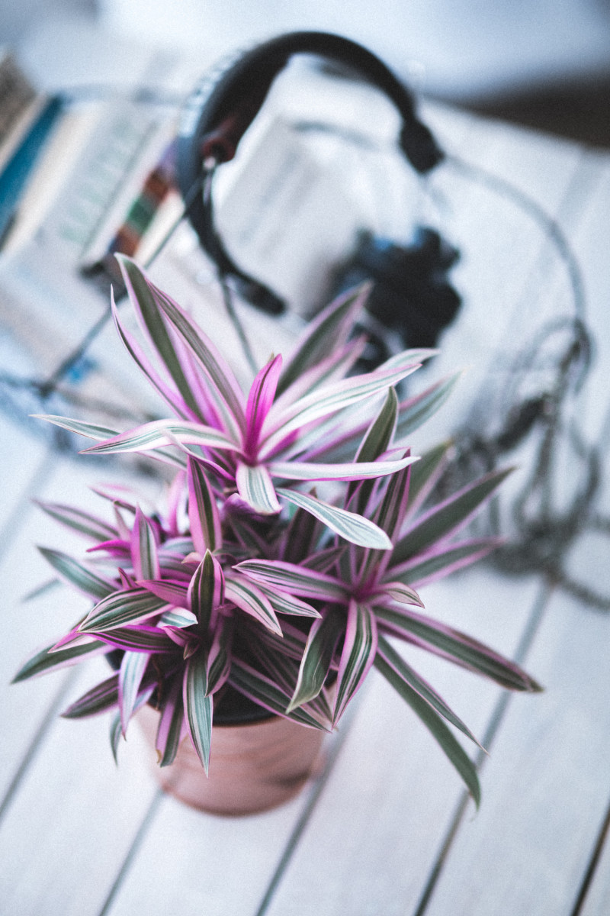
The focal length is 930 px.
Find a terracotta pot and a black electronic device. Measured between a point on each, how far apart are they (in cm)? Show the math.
Terracotta pot: at (241, 765), depth ≈ 52.2 cm
Black electronic device: at (238, 111), depth ≈ 52.6 cm
Difference across the image ≈ 36.9 cm
Depth difference = 52.6 - 52.2 = 0.4 cm
Straight-line distance = sqrt(difference across the image^2 + depth difference^2) = sqrt(36.9^2 + 0.4^2) = 36.9 cm
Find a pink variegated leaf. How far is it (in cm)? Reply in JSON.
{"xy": [191, 334], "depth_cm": 45.4}
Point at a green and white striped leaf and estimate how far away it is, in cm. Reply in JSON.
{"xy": [435, 729], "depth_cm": 47.0}
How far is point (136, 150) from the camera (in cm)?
69.8
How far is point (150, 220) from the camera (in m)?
0.687
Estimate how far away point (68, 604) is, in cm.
71.0
